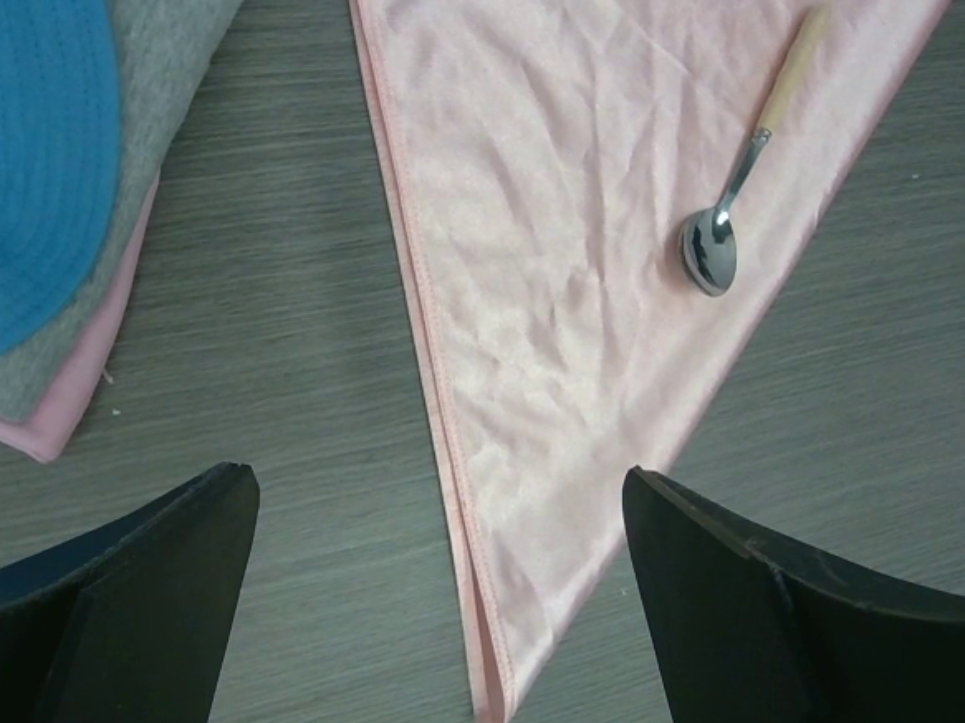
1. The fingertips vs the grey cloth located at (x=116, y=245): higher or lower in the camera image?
In the camera image, the fingertips appear lower than the grey cloth located at (x=116, y=245).
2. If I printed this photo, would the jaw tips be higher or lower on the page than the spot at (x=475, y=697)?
In the photo, the jaw tips appear higher than the spot at (x=475, y=697).
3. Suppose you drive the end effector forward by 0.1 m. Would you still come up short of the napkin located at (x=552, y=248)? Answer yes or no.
Yes.
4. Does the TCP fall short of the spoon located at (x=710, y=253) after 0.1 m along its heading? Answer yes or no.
Yes.
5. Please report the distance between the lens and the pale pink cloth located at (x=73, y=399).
It's 0.264 m away.
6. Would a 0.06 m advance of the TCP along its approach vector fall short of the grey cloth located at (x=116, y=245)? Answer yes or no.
Yes.
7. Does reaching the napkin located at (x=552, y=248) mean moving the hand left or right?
The napkin located at (x=552, y=248)? right.
